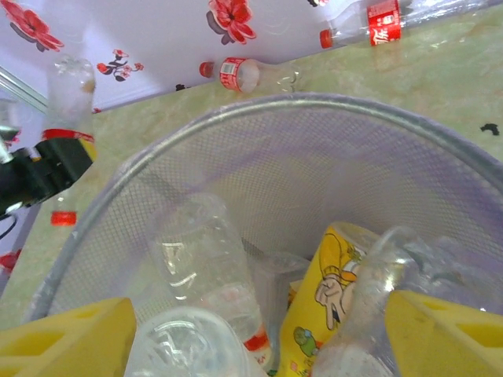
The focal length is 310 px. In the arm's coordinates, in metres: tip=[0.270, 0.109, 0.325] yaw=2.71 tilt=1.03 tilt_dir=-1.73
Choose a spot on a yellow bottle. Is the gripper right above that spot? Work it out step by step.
Yellow bottle: at (318, 308)
Spot straight below the gripper: (377, 351)
Error right in the picture ≈ -0.023 m
Error up in the picture ≈ 0.027 m
Picture right, in the arm's axes = (cos(yaw), sin(yaw)) = (cos(2.71), sin(2.71)) = (-0.908, 0.418)
Picture up, in the arm's axes = (-sin(yaw), cos(yaw)) = (-0.418, -0.908)
Move = error right × picture right + error up × picture up = -0.023 × (-0.908, 0.418) + 0.027 × (-0.418, -0.908) = (0.010, -0.034) m
Goal = tip + move = (0.270, 0.109) + (0.010, -0.034) = (0.280, 0.075) m
Distance to move = √(0.010² + (-0.034)²) = 0.035 m
Lined up (within 0.02 m)? 0.035 ≥ 0.02, so no
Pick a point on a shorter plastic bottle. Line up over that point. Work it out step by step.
Shorter plastic bottle: at (185, 342)
Spot straight below the gripper: (377, 351)
Error right in the picture ≈ -0.066 m
Error up in the picture ≈ -0.003 m
Picture right, in the arm's axes = (cos(yaw), sin(yaw)) = (cos(2.71), sin(2.71)) = (-0.908, 0.418)
Picture up, in the arm's axes = (-sin(yaw), cos(yaw)) = (-0.418, -0.908)
Move = error right × picture right + error up × picture up = -0.066 × (-0.908, 0.418) + (-0.003) × (-0.418, -0.908) = (0.061, -0.025) m
Goal = tip + move = (0.270, 0.109) + (0.061, -0.025) = (0.331, 0.084) m
Distance to move = √(0.061² + (-0.025)²) = 0.066 m
Lined up already (within 0.02 m)? 0.066 ≥ 0.02, so no
